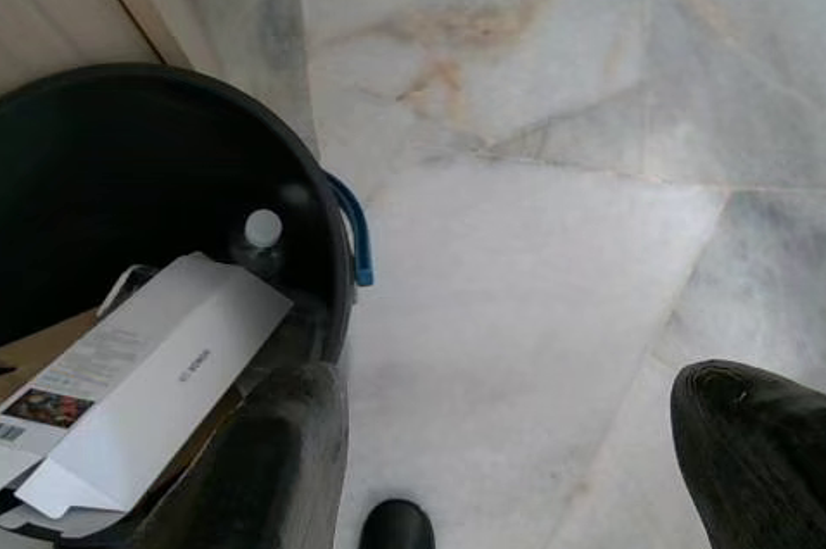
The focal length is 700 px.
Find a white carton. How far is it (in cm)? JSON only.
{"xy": [88, 434], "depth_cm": 44.9}
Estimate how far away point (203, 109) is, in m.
0.466
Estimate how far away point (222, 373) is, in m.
0.527
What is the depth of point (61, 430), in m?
0.444
